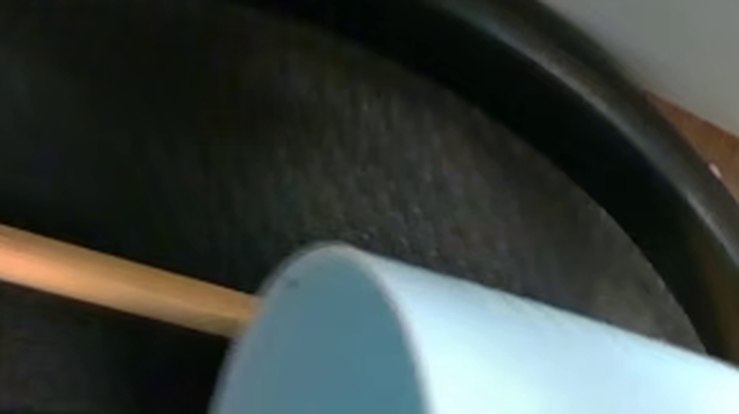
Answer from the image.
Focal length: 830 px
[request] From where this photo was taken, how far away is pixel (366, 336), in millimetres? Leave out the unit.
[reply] 107
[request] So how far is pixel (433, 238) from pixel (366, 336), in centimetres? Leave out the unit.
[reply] 5.8
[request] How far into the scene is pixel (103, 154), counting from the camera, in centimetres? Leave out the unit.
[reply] 14.5
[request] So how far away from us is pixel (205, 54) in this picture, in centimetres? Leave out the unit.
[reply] 14.7
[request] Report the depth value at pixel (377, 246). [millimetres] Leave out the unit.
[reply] 159
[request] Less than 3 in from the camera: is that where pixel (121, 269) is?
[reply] no
